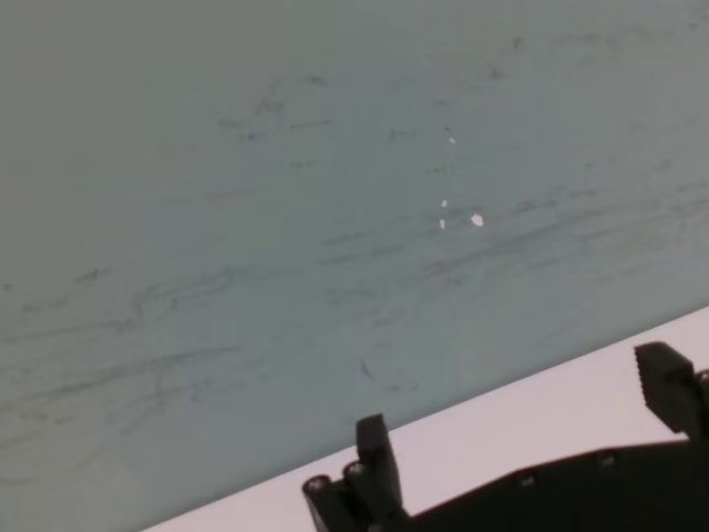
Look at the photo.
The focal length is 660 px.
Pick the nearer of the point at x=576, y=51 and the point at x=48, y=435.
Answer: That would be the point at x=48, y=435.
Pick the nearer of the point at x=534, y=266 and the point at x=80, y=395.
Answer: That would be the point at x=80, y=395.
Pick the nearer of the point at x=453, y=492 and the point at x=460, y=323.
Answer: That would be the point at x=453, y=492.
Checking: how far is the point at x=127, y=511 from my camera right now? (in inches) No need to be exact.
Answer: 17 inches.
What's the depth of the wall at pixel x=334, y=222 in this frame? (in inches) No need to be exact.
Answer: About 17 inches.
